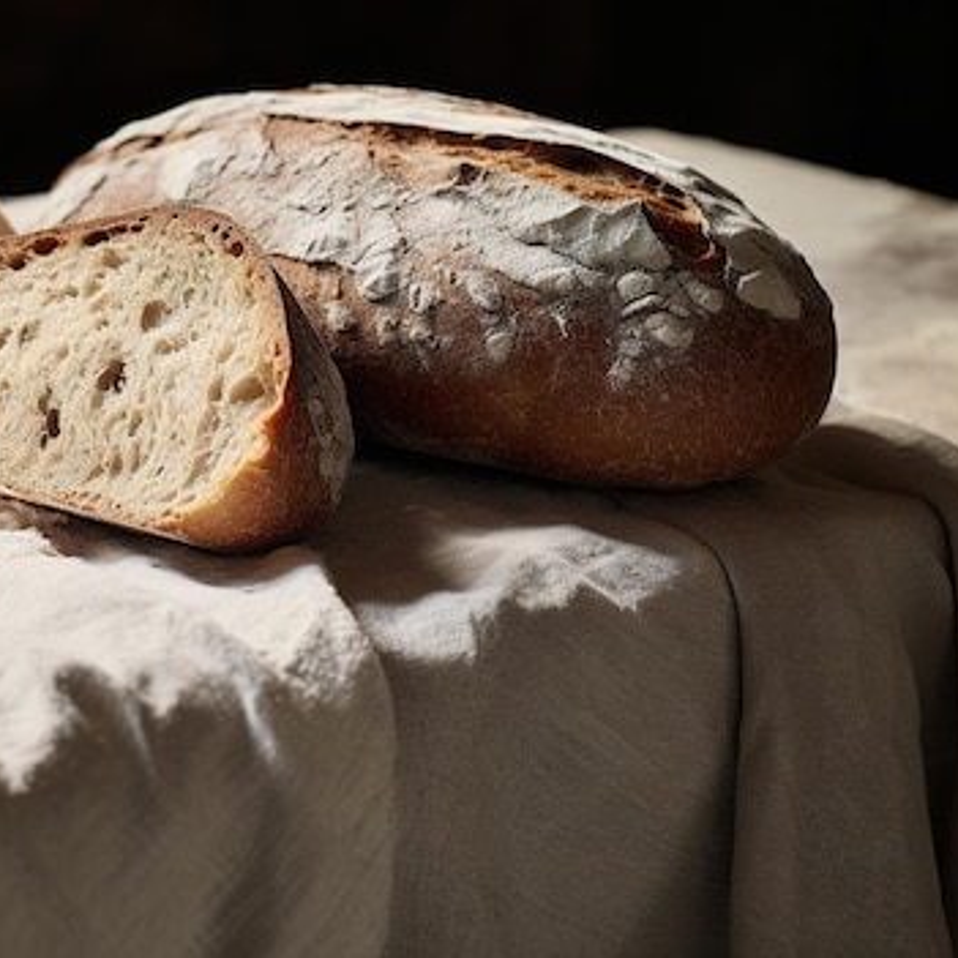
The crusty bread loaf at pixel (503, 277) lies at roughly 0.938 m from the camera.
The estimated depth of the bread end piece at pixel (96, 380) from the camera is 0.938 m.
